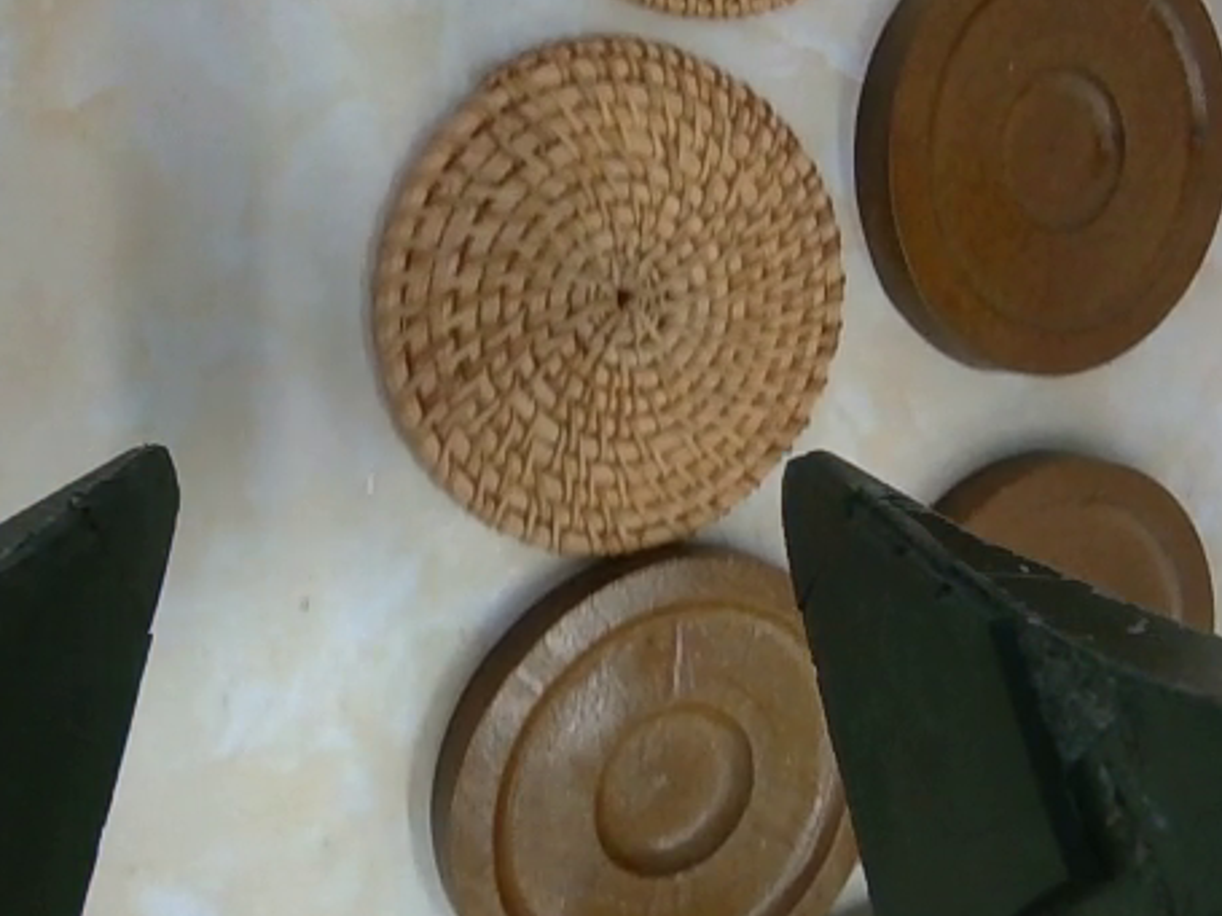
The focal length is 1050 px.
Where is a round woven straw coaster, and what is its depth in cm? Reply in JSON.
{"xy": [611, 256], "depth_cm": 21.6}
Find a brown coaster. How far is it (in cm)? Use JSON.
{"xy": [1046, 87], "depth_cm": 24.8}
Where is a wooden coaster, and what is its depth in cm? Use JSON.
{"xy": [1094, 519], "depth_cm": 26.2}
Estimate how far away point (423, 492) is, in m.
0.212
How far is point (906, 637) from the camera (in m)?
0.106
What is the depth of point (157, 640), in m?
0.197
